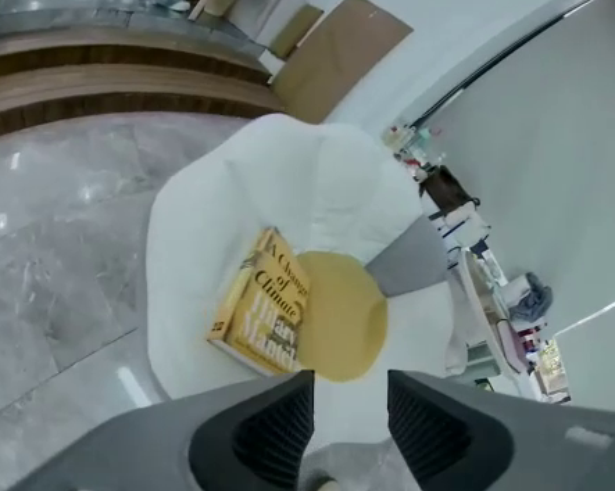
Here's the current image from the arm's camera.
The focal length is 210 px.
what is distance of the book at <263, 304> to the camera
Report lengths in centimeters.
32.2 centimeters.

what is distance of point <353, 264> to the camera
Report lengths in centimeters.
65.1 centimeters.

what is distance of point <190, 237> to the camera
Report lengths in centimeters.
29.2 centimeters.

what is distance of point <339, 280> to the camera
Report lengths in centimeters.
56.0 centimeters.

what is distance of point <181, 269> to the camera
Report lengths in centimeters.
27.7 centimeters.

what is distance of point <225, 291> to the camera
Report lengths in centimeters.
30.4 centimeters.

